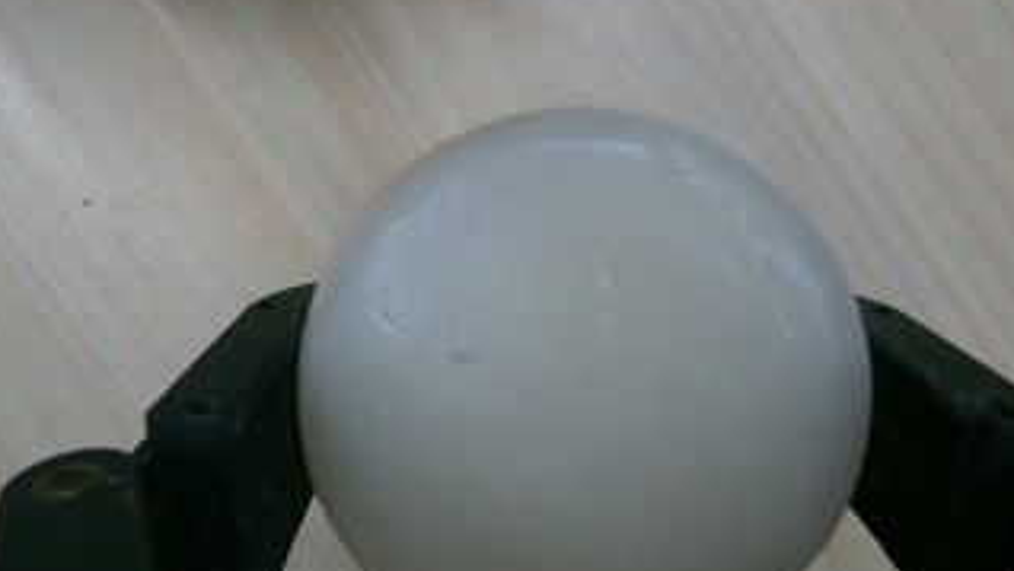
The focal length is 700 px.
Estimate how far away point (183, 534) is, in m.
0.068
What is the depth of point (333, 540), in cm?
15.9
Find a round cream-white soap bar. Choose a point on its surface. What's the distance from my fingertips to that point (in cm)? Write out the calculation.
Where the fingertips would meet: pixel (557, 327), depth ≈ 11.2 cm
Round cream-white soap bar: pixel (585, 387), depth ≈ 7.1 cm
Ahead = object depth - fingertip depth = 7.1 - 11.2 = -4.1 cm
Right of the fingertips ≈ 0.0 cm
Down from the fingertips ≈ 0.4 cm
Distance = sqrt(ahead^2 + right^2 + down^2) = sqrt((-4.1)^2 + 0.0^2 + 0.4^2) = 4.1 cm
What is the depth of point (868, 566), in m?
0.172
